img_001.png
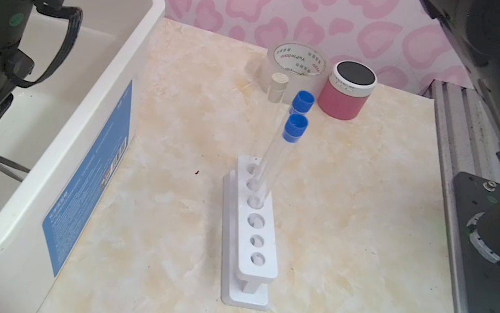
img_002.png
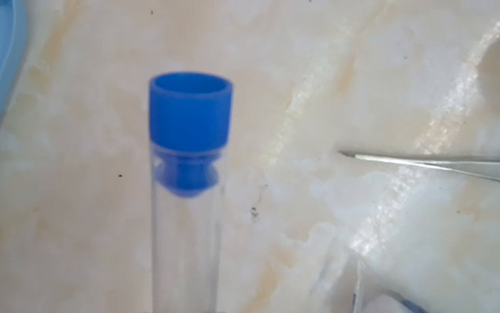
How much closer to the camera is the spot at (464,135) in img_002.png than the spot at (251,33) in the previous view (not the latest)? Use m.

0.56 m

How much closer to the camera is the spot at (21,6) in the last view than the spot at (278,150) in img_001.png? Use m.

0.18 m

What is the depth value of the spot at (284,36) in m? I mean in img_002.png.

0.17 m

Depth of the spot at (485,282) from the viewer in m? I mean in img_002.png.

0.19 m

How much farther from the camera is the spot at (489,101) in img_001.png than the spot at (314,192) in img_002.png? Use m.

0.11 m

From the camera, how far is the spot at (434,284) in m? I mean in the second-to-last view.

0.45 m

